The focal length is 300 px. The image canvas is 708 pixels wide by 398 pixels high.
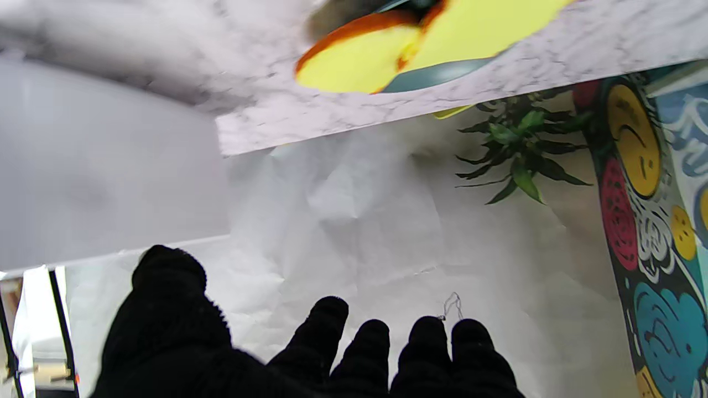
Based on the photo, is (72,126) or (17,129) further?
(72,126)

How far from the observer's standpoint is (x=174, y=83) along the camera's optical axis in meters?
0.315

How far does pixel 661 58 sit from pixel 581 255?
0.433 m

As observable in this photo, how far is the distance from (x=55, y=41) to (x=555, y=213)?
2.928ft

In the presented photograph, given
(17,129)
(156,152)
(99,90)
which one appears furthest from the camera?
(156,152)

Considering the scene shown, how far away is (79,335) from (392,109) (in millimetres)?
1164

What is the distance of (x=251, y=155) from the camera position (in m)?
0.924

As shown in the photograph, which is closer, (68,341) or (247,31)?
(247,31)

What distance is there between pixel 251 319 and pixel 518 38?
96.7 cm

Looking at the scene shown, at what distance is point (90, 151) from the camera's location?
246mm

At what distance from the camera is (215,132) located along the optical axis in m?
0.376

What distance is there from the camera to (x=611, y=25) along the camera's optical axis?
0.326m

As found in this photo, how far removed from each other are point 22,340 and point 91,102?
157.2cm

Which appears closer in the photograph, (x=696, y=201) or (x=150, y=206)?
(x=150, y=206)

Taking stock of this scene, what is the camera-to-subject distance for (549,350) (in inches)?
27.24

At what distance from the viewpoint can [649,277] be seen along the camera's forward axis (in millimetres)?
686

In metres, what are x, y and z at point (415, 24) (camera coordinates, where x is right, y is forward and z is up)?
(0.050, 0.224, 0.140)

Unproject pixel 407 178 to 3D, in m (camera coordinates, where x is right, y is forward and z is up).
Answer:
(0.171, 0.862, 0.094)

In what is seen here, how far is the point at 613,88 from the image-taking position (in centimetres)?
74.3

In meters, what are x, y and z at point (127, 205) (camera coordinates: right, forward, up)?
(-0.195, 0.266, 0.005)

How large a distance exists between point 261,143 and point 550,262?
2.335 feet

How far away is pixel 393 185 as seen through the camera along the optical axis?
87.5 centimetres

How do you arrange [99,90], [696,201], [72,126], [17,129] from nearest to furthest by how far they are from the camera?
1. [17,129]
2. [72,126]
3. [99,90]
4. [696,201]
